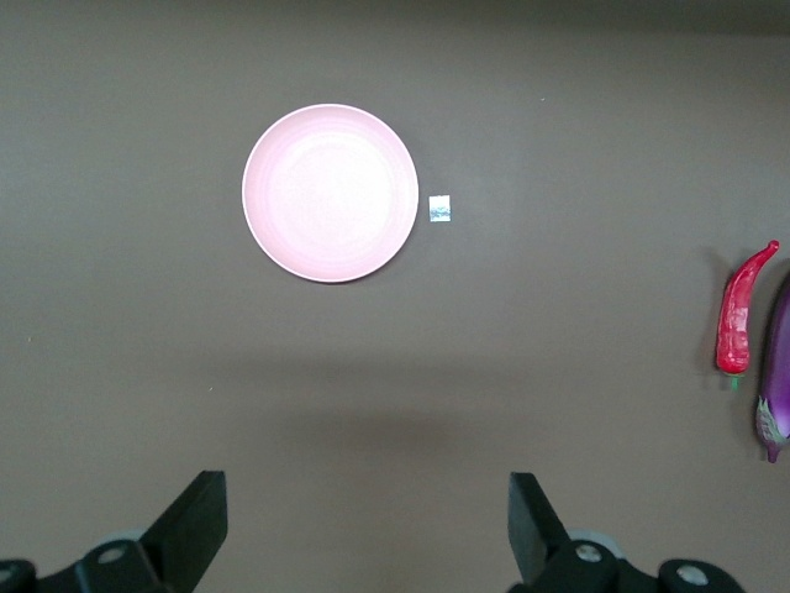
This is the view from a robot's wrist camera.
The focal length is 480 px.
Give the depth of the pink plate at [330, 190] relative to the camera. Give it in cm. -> Approx. 55.5 cm
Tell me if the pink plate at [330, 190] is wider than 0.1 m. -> Yes
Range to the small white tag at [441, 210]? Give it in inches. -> Approx. 22.2 in
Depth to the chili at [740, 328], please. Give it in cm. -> Approx. 55.9 cm
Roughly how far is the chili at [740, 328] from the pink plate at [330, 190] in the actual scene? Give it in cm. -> Approx. 50.8 cm
